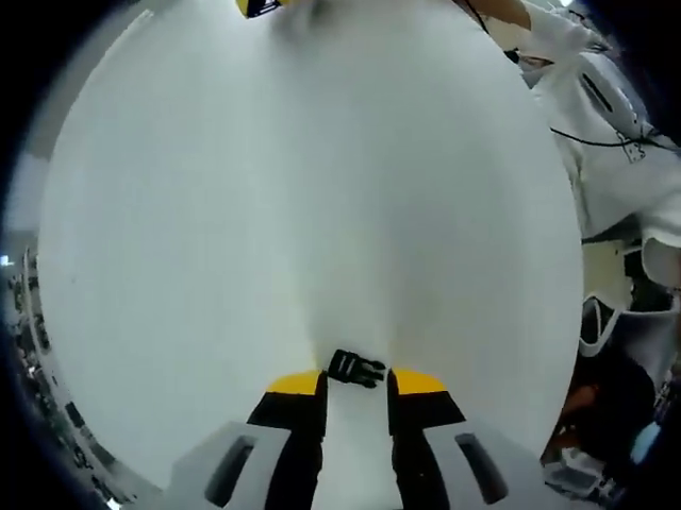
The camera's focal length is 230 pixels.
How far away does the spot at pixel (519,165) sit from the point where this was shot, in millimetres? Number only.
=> 119
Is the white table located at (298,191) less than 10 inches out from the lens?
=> Yes
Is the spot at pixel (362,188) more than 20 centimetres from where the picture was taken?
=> No
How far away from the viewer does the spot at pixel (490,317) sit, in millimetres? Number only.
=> 125
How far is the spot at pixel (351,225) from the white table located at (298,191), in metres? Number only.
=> 0.036
